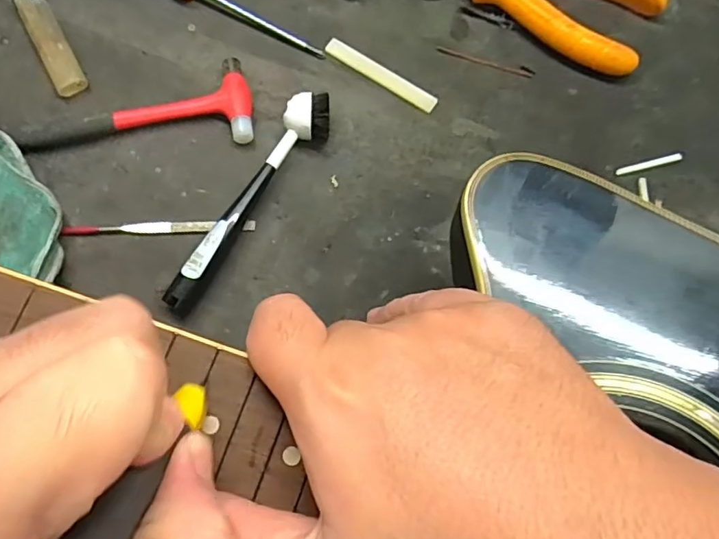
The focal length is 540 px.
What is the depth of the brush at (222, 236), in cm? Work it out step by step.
Opposite edges: (325, 93), (180, 318)
Physical size parallel to the image plane ≈ 15.6 cm
Apparent size = √((325 - 180)² + (318 - 93)²) = 268 px
Depth = focal length · physical size / apparent size = 540 · 15.6 / 268 = 31.4 cm
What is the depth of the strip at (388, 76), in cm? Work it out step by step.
Opposite edges: (327, 44), (434, 107)
Physical size parallel to the image plane ≈ 8.0 cm
Apparent size = √((434 - 327)² + (107 - 44)²) = 124 px
Depth = focal length · physical size / apparent size = 540 · 8.0 / 124 = 34.8 cm
